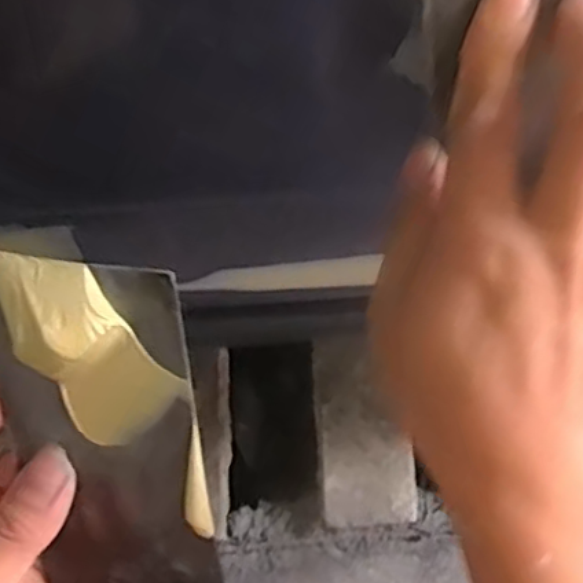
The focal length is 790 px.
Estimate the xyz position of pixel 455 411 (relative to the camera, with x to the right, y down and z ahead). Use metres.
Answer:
(0.050, 0.036, 0.235)

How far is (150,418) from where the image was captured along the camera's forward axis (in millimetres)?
268

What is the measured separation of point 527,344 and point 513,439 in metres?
0.029

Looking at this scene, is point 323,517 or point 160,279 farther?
point 323,517

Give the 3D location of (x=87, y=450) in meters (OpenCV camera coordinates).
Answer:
(-0.072, 0.056, 0.282)

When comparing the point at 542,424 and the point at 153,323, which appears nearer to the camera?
the point at 542,424

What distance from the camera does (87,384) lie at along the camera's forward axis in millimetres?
269

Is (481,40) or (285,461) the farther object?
(285,461)

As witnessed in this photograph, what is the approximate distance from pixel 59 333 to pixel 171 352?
3.5 centimetres

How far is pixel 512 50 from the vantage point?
23.8 centimetres

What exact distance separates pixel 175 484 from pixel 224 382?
679mm

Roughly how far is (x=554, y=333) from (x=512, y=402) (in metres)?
0.024

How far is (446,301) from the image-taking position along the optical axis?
235mm

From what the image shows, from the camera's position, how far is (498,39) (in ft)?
0.779

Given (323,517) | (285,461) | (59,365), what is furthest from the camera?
(285,461)

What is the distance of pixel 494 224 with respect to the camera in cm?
22.8

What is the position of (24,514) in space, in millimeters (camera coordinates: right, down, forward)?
(-91, 76, 273)

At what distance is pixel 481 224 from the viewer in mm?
229

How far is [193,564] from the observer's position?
0.286 metres

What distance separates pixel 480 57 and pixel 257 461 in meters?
0.887

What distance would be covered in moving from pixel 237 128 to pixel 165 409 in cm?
37.7

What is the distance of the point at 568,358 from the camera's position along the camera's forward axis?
0.764ft

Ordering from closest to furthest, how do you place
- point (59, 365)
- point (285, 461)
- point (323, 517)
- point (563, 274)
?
point (563, 274) < point (59, 365) < point (323, 517) < point (285, 461)
